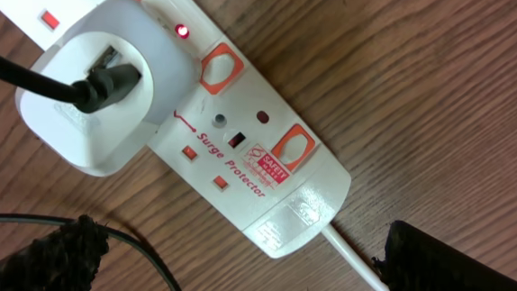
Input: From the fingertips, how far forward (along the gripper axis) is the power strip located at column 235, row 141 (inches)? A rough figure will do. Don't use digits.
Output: Two inches.
